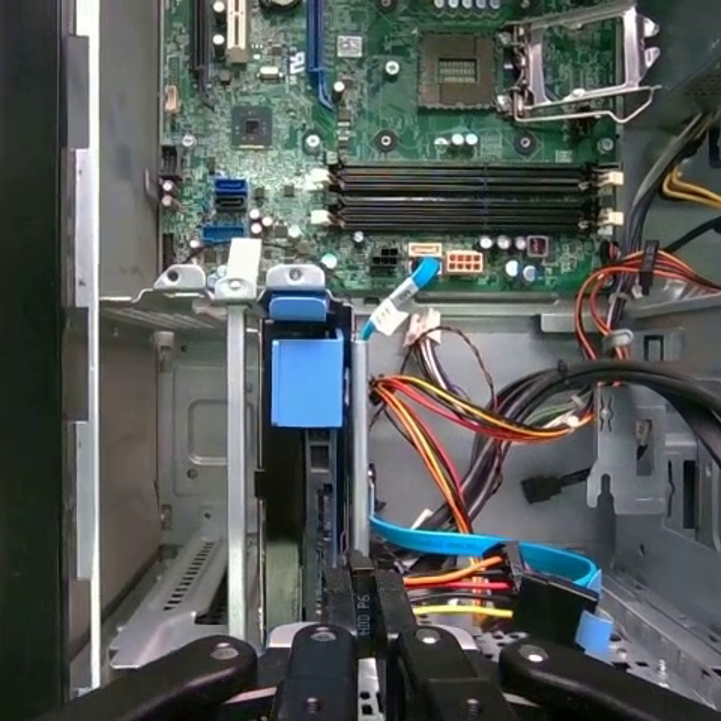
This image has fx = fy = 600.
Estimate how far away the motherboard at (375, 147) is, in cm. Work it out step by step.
Physical span ≈ 24.3 cm
Endpoints: (162, 147), (615, 147)
Span in the image = 615 - 162 = 453 px
Depth = focal length * physical span / span in the image = 600 * 24.3 / 453 = 32.2 cm
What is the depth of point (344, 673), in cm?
9.6
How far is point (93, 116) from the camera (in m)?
0.168
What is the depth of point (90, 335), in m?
0.168
